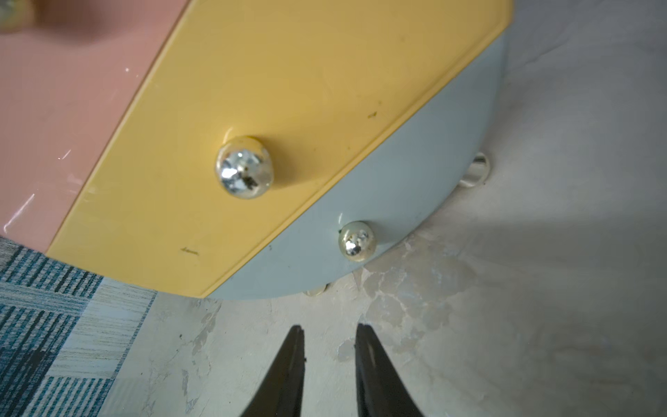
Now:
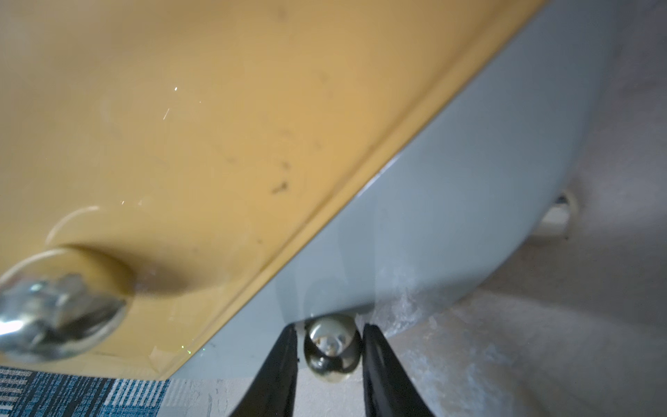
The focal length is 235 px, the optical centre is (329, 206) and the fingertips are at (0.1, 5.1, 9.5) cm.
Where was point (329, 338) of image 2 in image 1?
[357, 234]
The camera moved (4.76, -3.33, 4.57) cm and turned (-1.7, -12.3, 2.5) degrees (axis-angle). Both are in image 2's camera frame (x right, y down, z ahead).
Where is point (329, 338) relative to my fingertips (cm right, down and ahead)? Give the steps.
In image 1: (357, 234)
Lens distortion: small
Corrected for the turn = (357, 234) rotated by (1.7, 12.3, -2.5) degrees = (411, 226)
Parallax in y = 226 - 338 = -112 px
Pixels from centre = 226 - 206 = 20 px
Depth = (focal length * move down - pixels from centre * move ahead) / parallax = (235 * (-3.33) - 20 * 4.57) / (-112) = (-782.55 - 91.4) / (-112) = -873.95 / (-112) = 7.8 cm
Right of the camera ≈ 0.0 cm
Down from the camera ≈ 4.1 cm
From the fingertips = (right, down, depth) - fingertips = (0.0, 4.1, 7.8) - (0.1, 5.1, 9.5) = (-0.1, -1.0, -1.7) cm
Between the fingers? maybe
